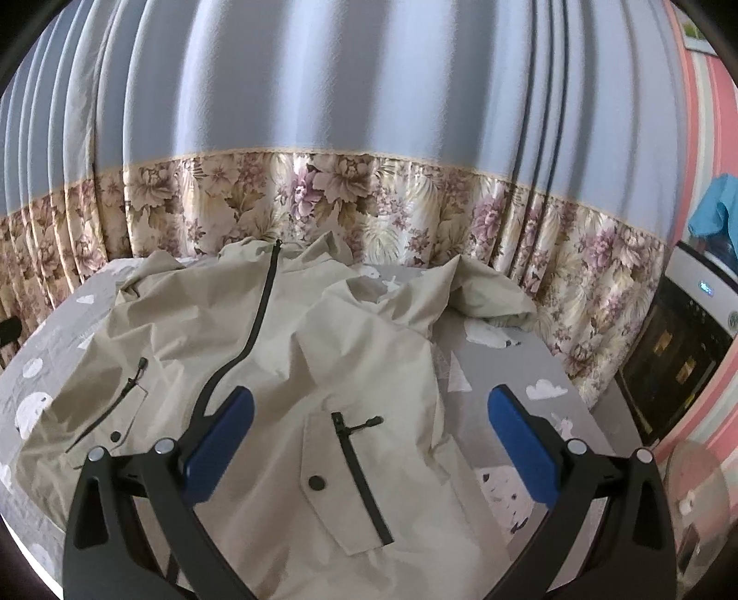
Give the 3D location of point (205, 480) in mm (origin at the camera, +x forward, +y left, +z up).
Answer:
(63, 50, -54)

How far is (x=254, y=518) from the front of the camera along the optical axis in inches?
6.76

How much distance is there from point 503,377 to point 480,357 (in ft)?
0.16

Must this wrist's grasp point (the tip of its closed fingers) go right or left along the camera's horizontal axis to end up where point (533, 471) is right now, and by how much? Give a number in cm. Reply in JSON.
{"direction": "right", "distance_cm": 5.1}

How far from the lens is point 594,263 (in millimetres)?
585

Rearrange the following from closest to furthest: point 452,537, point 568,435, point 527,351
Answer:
point 452,537
point 568,435
point 527,351

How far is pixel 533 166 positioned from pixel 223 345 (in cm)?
71.5

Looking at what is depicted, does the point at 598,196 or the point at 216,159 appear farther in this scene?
the point at 598,196

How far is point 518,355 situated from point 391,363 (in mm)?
230

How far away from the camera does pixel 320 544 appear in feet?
0.53

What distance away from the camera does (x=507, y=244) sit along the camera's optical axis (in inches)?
25.16

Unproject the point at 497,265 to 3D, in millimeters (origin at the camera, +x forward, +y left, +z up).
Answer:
(675, -328, 95)

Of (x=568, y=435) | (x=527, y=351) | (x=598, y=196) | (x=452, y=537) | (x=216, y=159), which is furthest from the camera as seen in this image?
(x=598, y=196)

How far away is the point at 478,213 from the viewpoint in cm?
61.5

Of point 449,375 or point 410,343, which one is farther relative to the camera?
point 449,375

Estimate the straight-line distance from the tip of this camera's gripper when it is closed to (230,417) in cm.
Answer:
6.7

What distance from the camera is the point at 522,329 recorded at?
462 millimetres

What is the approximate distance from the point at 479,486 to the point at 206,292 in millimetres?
416

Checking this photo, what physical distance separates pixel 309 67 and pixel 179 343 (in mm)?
569

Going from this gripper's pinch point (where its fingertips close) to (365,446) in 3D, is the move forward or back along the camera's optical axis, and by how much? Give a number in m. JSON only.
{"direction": "forward", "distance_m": 0.120}

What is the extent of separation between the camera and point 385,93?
1.655 feet

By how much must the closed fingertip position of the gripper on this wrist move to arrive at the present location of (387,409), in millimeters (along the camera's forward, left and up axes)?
(147, -17, -73)

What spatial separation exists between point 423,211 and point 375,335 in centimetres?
38.2

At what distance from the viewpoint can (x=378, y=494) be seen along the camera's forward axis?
0.688 ft

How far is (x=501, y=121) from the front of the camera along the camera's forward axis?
1.628 feet

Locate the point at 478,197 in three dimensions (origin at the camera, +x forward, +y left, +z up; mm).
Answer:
(614, -261, 252)
